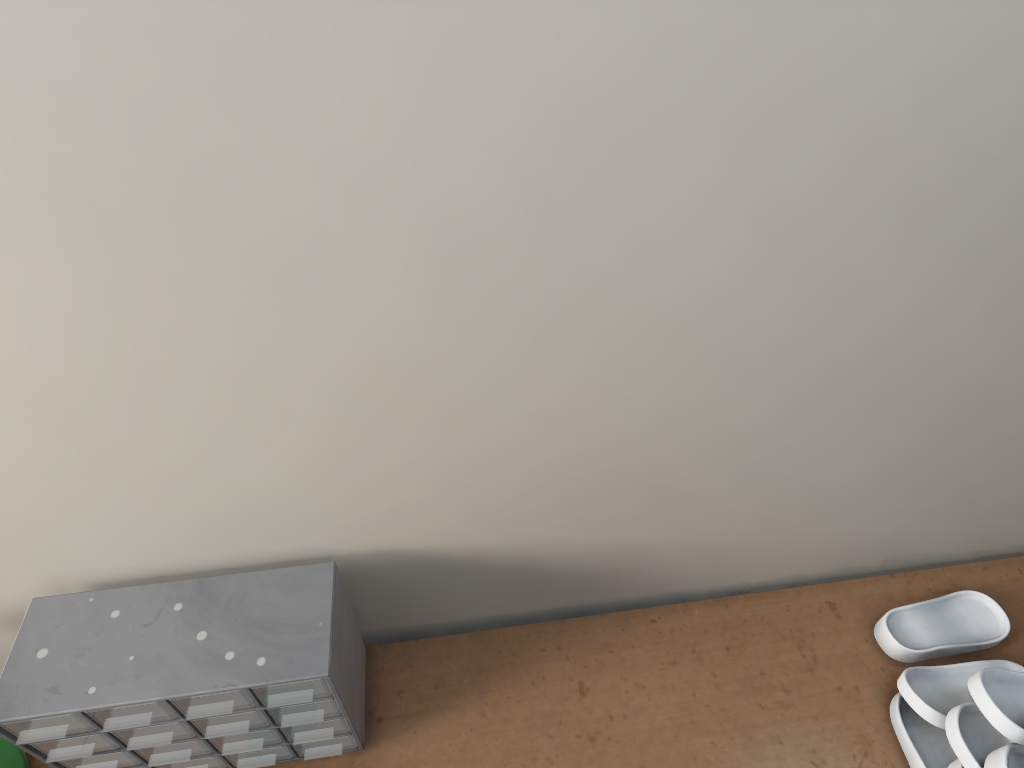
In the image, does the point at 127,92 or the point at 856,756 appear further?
the point at 856,756

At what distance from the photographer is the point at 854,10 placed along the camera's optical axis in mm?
510

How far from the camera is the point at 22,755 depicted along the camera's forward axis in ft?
3.218

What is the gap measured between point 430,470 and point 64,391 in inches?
16.13

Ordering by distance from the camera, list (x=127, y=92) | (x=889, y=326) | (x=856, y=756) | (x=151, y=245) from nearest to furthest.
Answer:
(x=127, y=92), (x=151, y=245), (x=889, y=326), (x=856, y=756)

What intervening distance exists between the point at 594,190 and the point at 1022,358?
2.233ft

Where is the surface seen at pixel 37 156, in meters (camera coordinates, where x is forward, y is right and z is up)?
(0.496, -0.367, 0.176)

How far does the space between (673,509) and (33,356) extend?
83.6 cm

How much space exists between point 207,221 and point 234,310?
0.317 feet

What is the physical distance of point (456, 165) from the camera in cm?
55.1

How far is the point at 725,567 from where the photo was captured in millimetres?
1159

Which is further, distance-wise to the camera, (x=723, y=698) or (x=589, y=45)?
(x=723, y=698)

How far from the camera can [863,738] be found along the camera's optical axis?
40.57 inches

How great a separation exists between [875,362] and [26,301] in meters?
0.936

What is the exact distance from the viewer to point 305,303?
0.627 meters

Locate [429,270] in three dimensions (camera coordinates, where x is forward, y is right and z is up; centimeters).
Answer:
(62.2, -8.0, 11.0)

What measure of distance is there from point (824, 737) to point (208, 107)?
3.934 ft

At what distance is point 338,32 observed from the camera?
0.467 m

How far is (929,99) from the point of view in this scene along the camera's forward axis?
57.4 cm

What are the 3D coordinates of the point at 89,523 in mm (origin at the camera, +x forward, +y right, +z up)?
(810, -534, -176)

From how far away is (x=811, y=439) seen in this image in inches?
36.12

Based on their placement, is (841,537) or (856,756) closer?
(856,756)

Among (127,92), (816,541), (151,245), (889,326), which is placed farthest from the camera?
(816,541)
